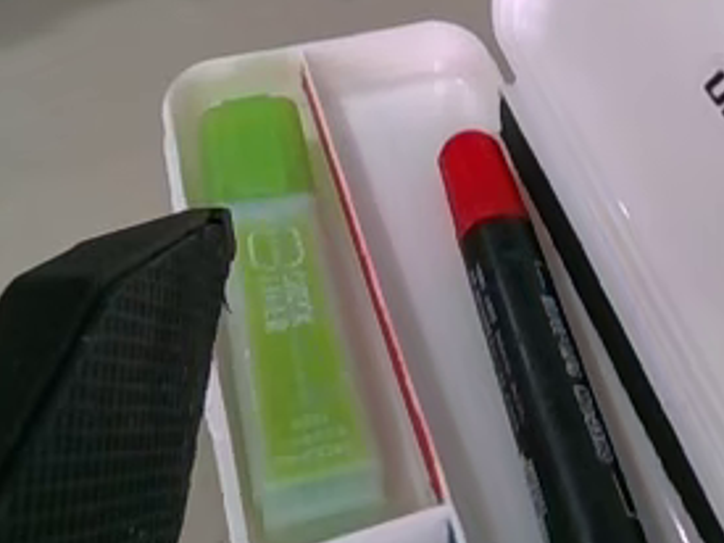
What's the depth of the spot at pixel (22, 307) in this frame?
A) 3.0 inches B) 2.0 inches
A
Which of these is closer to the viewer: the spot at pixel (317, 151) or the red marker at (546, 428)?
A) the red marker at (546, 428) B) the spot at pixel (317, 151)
A
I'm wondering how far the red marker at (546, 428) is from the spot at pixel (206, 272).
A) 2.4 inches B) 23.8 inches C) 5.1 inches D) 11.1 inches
C
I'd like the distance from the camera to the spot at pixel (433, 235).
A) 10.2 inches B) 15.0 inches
A
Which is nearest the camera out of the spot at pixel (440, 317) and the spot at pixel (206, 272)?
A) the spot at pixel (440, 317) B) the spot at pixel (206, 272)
B
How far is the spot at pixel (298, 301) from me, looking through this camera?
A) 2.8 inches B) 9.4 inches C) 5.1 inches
B
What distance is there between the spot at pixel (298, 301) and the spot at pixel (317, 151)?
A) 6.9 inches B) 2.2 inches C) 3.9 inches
B
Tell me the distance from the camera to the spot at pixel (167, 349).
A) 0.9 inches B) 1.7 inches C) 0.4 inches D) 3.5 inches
D
